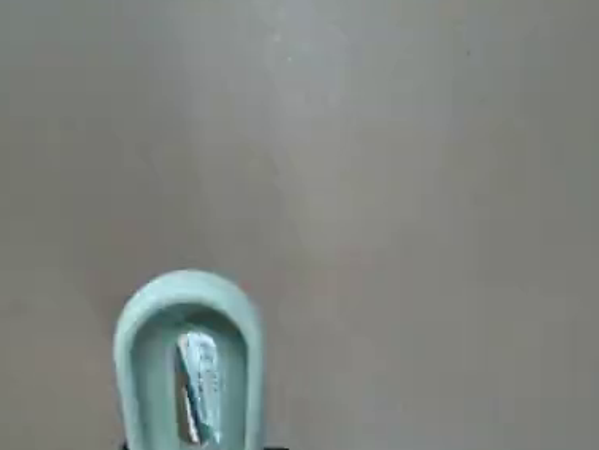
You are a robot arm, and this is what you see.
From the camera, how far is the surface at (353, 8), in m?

0.22 metres

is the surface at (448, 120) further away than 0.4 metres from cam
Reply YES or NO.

NO

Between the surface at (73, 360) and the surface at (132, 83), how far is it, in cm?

10 centimetres

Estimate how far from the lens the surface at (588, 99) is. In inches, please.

9 inches

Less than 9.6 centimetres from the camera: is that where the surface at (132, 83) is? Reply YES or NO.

NO

